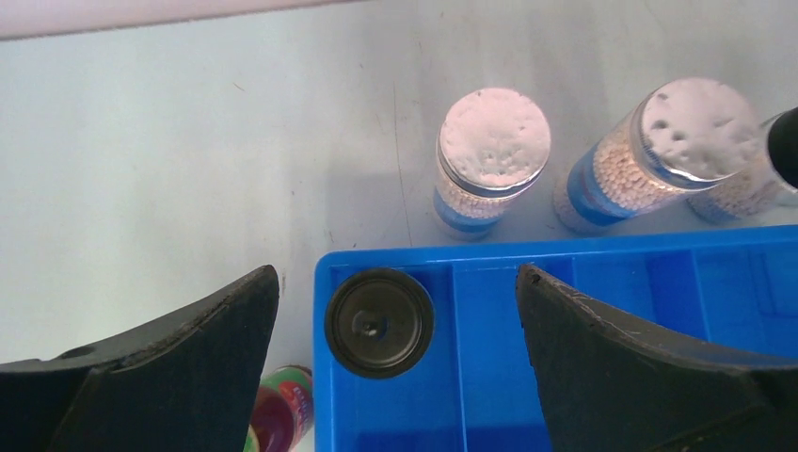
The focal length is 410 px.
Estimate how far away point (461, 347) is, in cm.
32.6
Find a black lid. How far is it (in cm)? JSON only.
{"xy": [377, 319], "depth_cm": 22.2}
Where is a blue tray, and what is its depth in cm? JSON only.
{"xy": [458, 405], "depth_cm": 28.2}
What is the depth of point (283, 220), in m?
0.357
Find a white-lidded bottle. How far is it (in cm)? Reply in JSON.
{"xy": [682, 143], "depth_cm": 20.0}
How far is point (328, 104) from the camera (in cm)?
37.5
